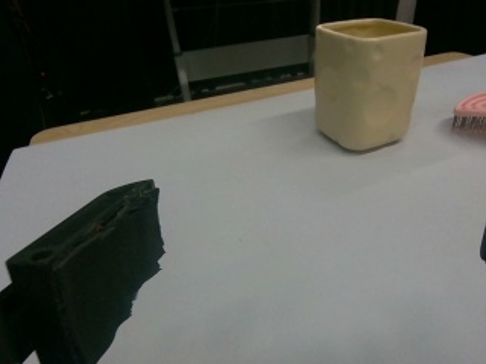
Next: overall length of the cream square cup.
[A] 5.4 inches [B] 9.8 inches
[A]
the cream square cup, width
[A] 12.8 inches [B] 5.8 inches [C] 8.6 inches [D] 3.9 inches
[D]
